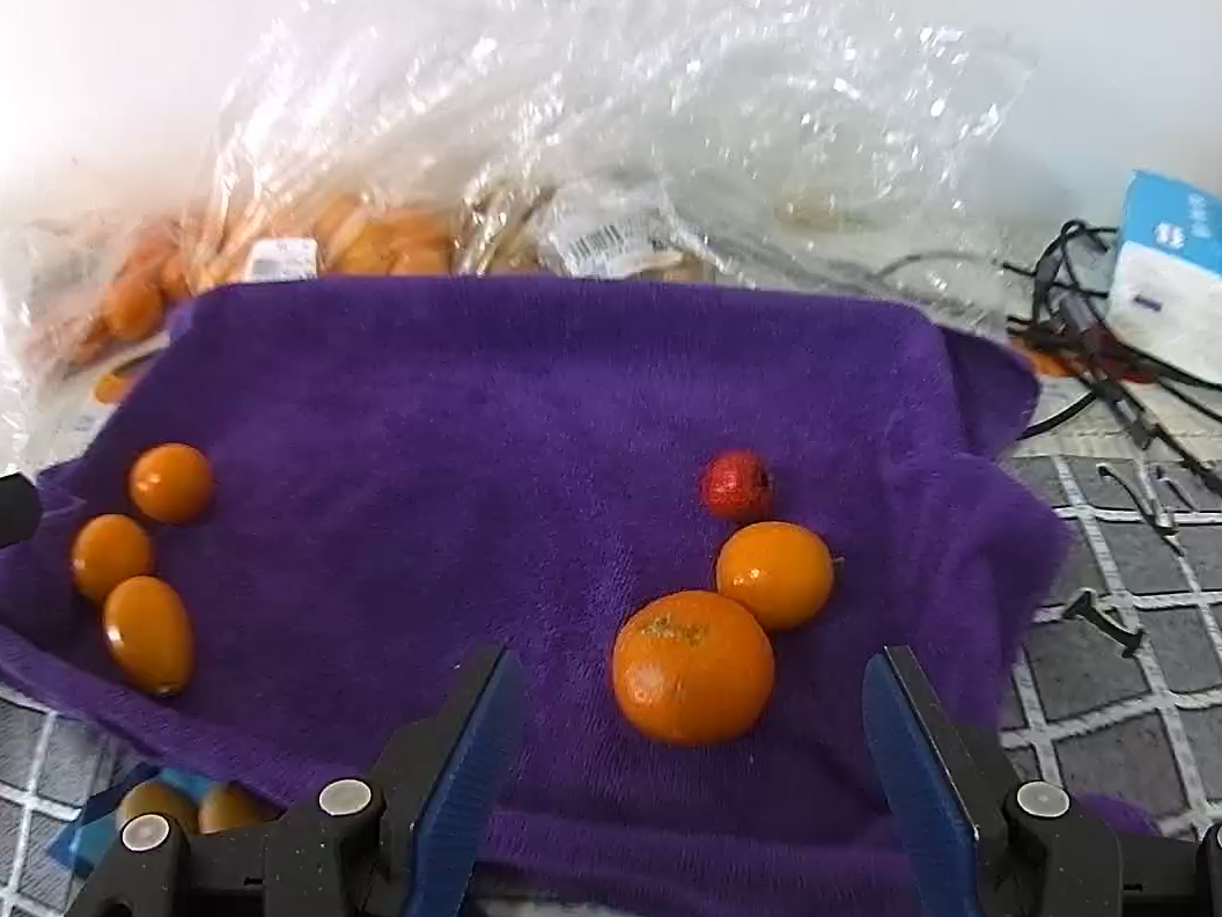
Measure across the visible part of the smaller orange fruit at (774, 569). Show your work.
True size ~ 3.2 cm
Edges: (731, 536), (823, 607)
Apparent size = sqrt((823 - 731)**2 + (607 - 536)**2) = 116 px
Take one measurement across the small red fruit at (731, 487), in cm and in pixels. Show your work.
True size ~ 2.2 cm
Edges: (700, 487), (771, 487)
Apparent size = 771 - 700 = 71 px
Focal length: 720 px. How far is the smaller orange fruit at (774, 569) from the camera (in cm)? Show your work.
Depth = focal length * true size / apparent size = 720 * 3.2 / 116 = 19.9 cm
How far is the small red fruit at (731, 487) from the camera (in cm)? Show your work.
Depth = focal length * true size / apparent size = 720 * 2.2 / 71 = 22.3 cm
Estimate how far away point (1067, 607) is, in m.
0.207
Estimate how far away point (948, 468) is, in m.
0.203
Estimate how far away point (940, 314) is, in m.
0.308
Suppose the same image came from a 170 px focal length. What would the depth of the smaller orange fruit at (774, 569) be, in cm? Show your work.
Depth = focal length * true size / apparent size = 170 * 3.2 / 116 = 4.7 cm
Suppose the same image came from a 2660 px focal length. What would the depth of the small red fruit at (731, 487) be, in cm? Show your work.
Depth = focal length * true size / apparent size = 2660 * 2.2 / 71 = 82.4 cm
